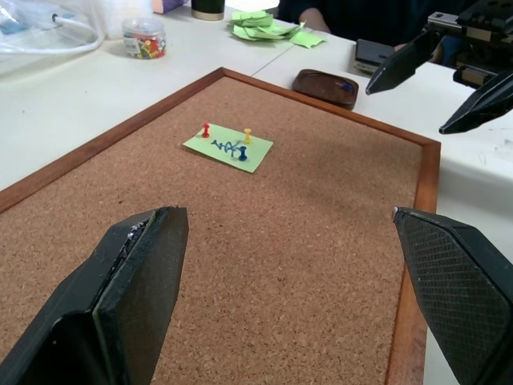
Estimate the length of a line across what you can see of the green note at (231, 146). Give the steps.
Actual span ≈ 6.9 cm
Endpoints: (196, 134), (263, 158)
Apparent span = √((263 − 196)² + (158 − 134)²) = 71 px
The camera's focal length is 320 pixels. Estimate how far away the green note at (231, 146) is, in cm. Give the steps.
Distance from the camera = focal length × actual span / apparent span = 320 × 6.9 / 71 = 31.1 cm
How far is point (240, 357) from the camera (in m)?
0.16
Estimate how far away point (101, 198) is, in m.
0.23
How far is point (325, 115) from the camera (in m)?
0.37
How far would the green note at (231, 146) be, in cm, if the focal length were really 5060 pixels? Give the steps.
Distance from the camera = focal length × actual span / apparent span = 5060 × 6.9 / 71 = 491.7 cm
